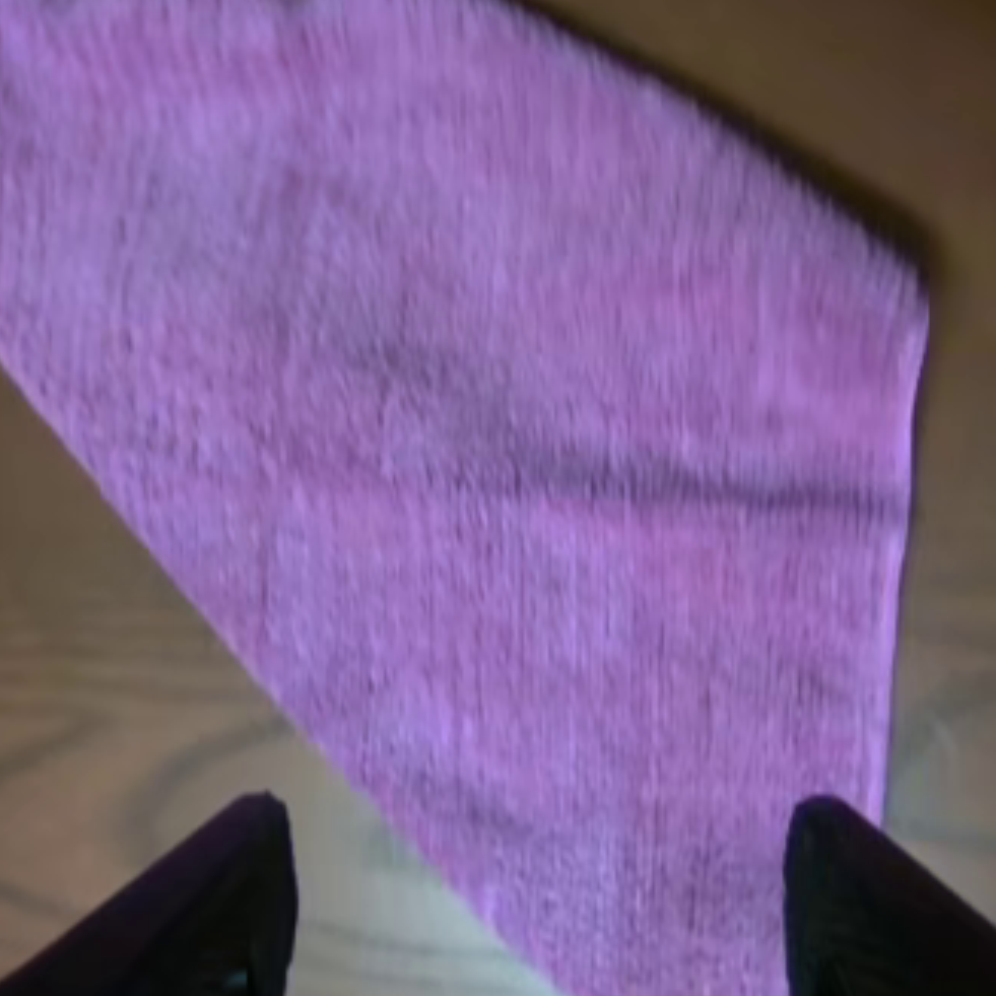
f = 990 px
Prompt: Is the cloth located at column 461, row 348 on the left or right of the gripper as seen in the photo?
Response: It's left for the cloth located at column 461, row 348.

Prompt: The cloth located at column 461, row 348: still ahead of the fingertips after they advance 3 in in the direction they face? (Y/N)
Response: Y

